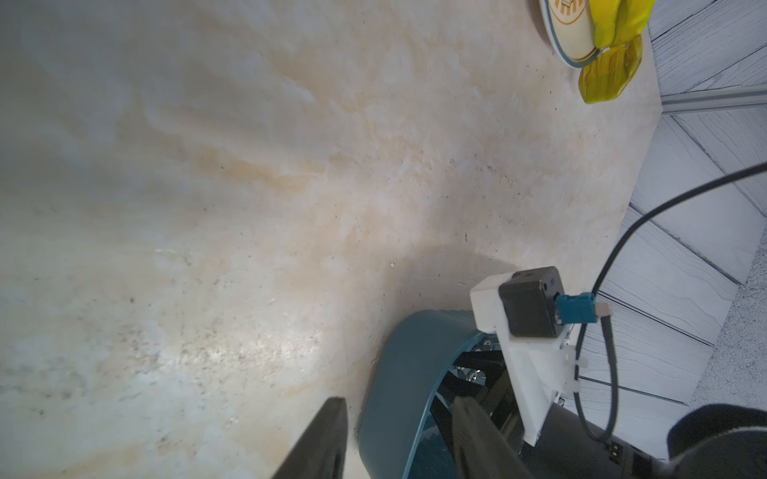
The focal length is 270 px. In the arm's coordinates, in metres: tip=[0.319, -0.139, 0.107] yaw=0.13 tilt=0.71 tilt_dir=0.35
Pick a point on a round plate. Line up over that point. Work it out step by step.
Round plate: at (568, 22)
Where the gripper would land: (290, 298)
Gap right in the picture: about 0.280 m
Gap up in the picture: about 0.187 m
Picture right, in the arm's axes = (cos(yaw), sin(yaw)) = (cos(0.13), sin(0.13)) = (0.992, 0.130)
Picture up, in the arm's axes = (-sin(yaw), cos(yaw)) = (-0.130, 0.992)
Move = gap right * picture right + gap up * picture up = 0.280 * (0.992, 0.130) + 0.187 * (-0.130, 0.992) = (0.253, 0.222) m
Goal = tip + move = (0.319, -0.139) + (0.253, 0.222) = (0.572, 0.083) m
Length of the move = sqrt(0.253^2 + 0.222^2) = 0.337 m
Lined up before moving (within 0.02 m)? 0.337 >= 0.02, so no
